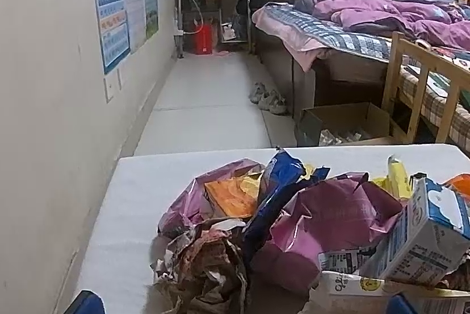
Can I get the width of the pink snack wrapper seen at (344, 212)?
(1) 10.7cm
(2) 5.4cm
(2) 5.4cm
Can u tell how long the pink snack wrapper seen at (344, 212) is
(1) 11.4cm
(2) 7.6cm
(1) 11.4cm
